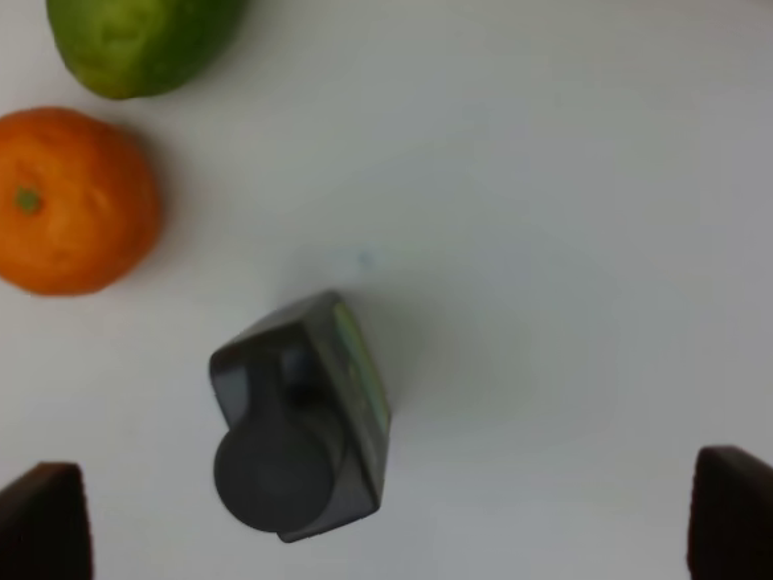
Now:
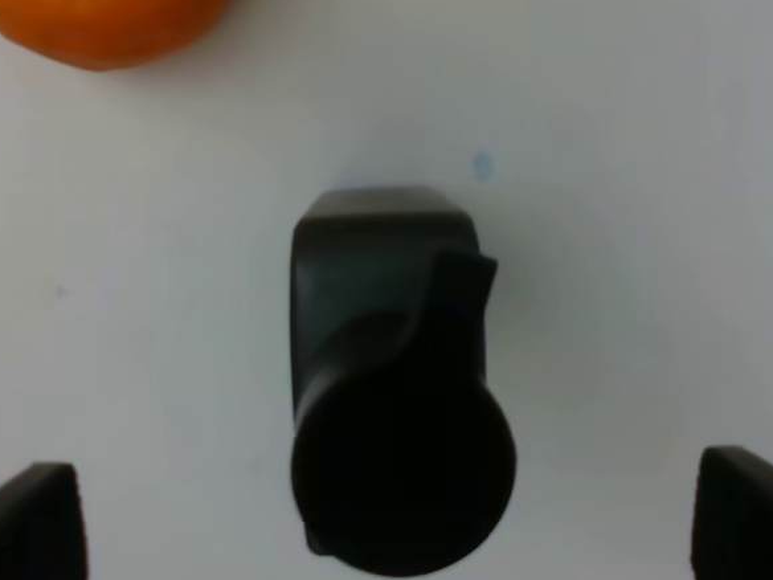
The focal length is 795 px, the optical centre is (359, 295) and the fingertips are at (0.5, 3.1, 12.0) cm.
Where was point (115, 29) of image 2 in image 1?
[90, 270]
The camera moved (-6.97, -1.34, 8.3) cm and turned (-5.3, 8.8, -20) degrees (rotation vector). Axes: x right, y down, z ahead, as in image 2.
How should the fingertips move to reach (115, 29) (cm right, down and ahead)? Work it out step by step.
Match in image 1: (90, 270)
Lens distortion: small
Corrected for the turn = (90, 270) rotated by (5.3, -8.8, 20) degrees = (-16, 73)
Disparity in x = -16 - 115 = -131 px
Pixels from centre = -16 - 359 = -375 px
Depth = (focal length * move right - pixels from centre * move ahead) / disparity = (795 * (-6.97) - (-375) * 8.3) / (-131) = (-5541.15 - (-3112.5)) / (-131) = -2428.65 / (-131) = 18.5 cm
Right of the camera = (x - centre x) * depth / focal length = (115 - 359) * 18.5 / 795 = -5.7 cm
Down from the camera = (y - centre y) * depth / focal length = (29 - 295) * 18.5 / 795 = -6.2 cm
From the fingertips = (right, down, depth) - fingertips = (-5.7, -6.2, 18.5) - (0.5, 3.1, 12.0) = (-6.2, -9.3, 6.5) cm
Between the fingers? no
